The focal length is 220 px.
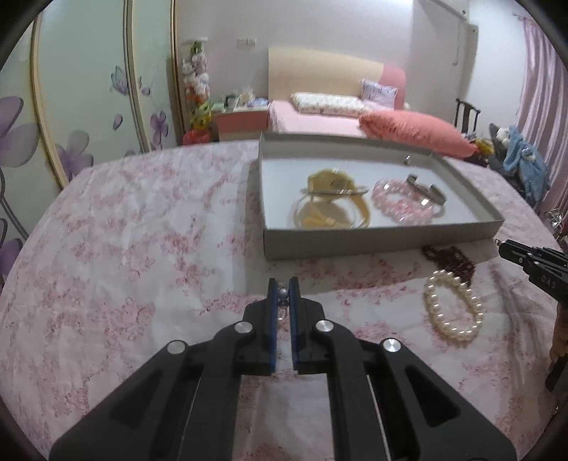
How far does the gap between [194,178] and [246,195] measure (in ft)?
0.286

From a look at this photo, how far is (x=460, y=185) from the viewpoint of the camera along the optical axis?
0.272 meters

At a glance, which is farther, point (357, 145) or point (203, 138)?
point (203, 138)

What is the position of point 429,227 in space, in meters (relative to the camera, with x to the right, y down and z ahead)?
(0.132, -0.003, 0.167)

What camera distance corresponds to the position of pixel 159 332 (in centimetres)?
12.5

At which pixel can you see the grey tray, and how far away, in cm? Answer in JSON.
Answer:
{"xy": [373, 241], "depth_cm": 17.2}

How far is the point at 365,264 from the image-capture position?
0.583 feet

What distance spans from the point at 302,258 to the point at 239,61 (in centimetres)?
215.8

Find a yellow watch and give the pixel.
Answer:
[330, 202]

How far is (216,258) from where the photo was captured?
0.178 meters

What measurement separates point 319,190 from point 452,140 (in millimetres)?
1379

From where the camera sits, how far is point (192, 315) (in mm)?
139

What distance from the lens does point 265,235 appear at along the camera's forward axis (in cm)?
15.7

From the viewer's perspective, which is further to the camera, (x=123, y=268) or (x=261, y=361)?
(x=123, y=268)

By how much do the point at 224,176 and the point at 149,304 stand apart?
18.6cm

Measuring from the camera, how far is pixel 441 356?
112 mm

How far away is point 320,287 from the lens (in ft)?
0.530

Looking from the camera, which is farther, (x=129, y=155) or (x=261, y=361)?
(x=129, y=155)

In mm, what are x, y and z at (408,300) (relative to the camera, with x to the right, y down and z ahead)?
(102, 56, 151)

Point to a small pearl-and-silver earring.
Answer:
[283,293]
